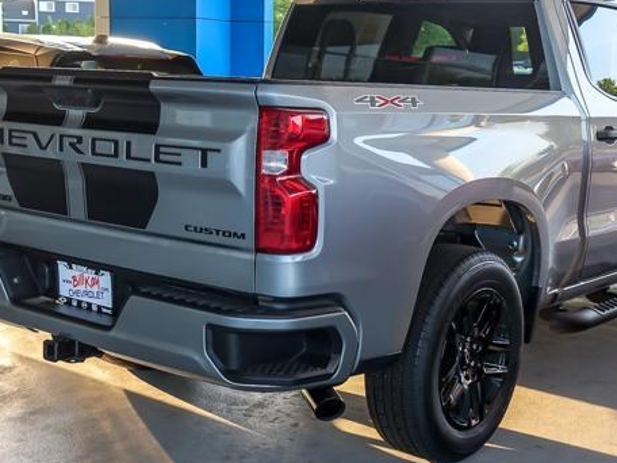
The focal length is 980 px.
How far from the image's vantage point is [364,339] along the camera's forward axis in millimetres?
3403

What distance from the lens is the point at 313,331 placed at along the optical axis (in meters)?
3.22

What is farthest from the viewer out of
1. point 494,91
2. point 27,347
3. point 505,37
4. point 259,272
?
point 27,347

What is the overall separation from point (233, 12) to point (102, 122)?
9.70 m

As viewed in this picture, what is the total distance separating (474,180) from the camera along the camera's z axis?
380 cm

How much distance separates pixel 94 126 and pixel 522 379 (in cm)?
271

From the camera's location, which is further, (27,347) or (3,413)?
(27,347)

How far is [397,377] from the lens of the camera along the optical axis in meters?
3.71

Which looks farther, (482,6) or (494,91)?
(482,6)

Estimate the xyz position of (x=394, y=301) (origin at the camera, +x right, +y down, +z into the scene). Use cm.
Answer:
(30, 25, 348)

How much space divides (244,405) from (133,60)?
12.6 feet

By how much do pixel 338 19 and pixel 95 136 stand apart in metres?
2.07

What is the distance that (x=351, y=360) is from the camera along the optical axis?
10.9 feet

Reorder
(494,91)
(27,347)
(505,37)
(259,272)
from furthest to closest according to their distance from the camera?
(27,347) → (505,37) → (494,91) → (259,272)

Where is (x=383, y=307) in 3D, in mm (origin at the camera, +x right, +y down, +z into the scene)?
(264, 268, 3449)

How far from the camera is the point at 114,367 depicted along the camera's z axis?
17.1 ft

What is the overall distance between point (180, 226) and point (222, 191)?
0.77 ft

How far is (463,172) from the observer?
3.74 metres

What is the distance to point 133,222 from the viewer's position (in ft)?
11.5

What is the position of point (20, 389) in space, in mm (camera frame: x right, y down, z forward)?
(-1402, 769, 4887)

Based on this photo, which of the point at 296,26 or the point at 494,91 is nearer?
the point at 494,91

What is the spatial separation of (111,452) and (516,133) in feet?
6.99

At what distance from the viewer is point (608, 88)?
16.0 ft
